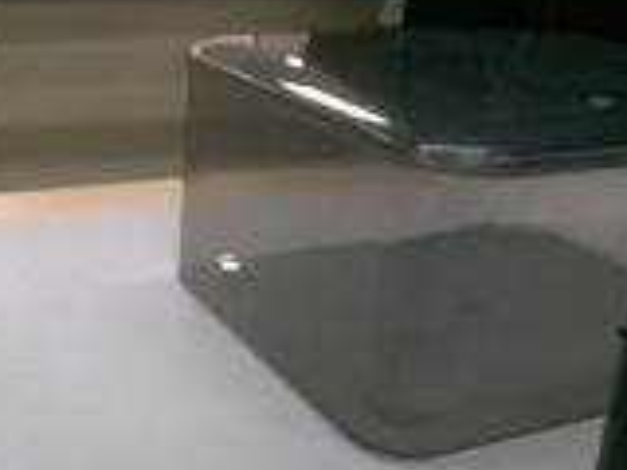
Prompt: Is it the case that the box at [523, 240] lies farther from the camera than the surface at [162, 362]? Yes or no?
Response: No.

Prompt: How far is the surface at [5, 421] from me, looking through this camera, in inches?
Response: 10 inches.

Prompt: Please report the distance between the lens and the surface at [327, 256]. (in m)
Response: 0.29 metres.

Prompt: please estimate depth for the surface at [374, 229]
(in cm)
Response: 27 centimetres.

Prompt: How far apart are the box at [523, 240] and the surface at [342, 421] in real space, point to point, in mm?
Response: 82 millimetres.

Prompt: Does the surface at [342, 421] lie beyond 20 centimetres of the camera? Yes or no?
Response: Yes.

